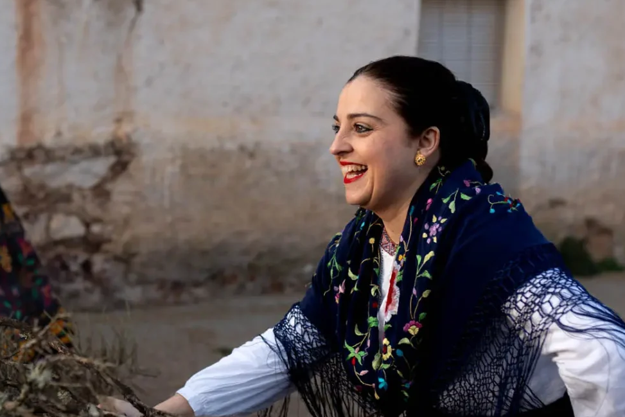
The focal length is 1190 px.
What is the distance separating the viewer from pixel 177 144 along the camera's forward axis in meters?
6.18

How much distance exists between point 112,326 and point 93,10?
155 inches

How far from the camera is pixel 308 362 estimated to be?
85.2 inches

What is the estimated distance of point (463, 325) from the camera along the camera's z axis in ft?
6.20

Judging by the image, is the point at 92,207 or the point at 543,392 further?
the point at 92,207

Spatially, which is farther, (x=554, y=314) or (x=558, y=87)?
(x=558, y=87)

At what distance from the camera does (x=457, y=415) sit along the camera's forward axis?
76.9 inches

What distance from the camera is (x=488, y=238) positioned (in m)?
1.88

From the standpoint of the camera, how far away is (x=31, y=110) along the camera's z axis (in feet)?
19.0

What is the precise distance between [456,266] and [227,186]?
14.8ft

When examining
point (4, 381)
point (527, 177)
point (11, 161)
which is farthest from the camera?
point (527, 177)

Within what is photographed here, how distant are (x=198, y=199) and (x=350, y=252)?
4.20 m

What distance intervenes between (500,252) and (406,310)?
0.18 m

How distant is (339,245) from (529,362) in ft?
1.53

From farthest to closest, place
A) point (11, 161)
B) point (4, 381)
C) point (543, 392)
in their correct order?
point (11, 161)
point (543, 392)
point (4, 381)

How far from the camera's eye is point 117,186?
605 cm

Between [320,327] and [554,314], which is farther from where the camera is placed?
[320,327]

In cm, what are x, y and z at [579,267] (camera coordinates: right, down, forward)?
(165, 37, 744)

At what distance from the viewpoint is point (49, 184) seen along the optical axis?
5.88 meters

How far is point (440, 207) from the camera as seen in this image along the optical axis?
1935 mm

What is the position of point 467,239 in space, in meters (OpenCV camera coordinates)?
(0.24, 0.05, 1.88)

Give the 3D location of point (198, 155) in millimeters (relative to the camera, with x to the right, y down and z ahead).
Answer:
(-597, -279, 6243)

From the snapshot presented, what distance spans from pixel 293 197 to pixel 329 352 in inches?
173
